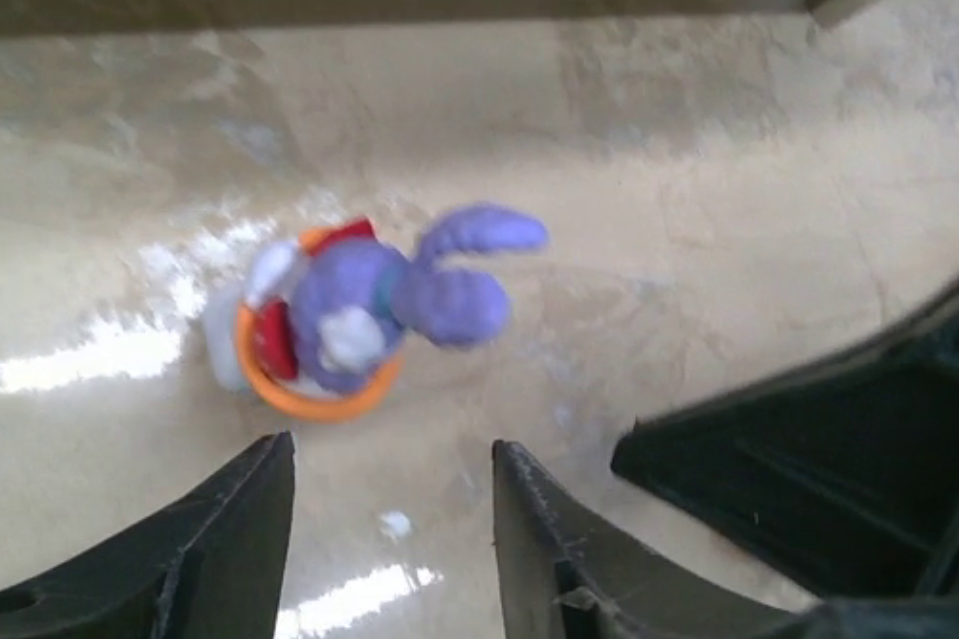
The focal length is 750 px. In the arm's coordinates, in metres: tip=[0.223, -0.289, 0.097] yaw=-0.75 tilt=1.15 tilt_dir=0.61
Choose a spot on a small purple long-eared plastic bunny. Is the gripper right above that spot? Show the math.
Small purple long-eared plastic bunny: pixel (358, 295)
Going straight down, the gripper lands at: (278, 489)
Gap right in the image ≈ -0.005 m (measured parallel to the ground, though from here the point appears right of the landing spot)
Gap up in the image ≈ 0.036 m
Image right, in the arm's axes = (cos(yaw), sin(yaw)) = (cos(-0.75), sin(-0.75)) = (0.732, -0.682)
Image up, in the arm's axes = (-sin(yaw), cos(yaw)) = (0.682, 0.732)
Move = gap right · image right + gap up · image up = -0.005 · (0.732, -0.682) + 0.036 · (0.682, 0.732) = (0.021, 0.030) m
New position = tip + move = (0.223, -0.289) + (0.021, 0.030) = (0.244, -0.259) m
Distance to move = √(0.021² + 0.030²) = 0.037 m
Lined up (within 0.02 m)? 0.037 ≥ 0.02, so no
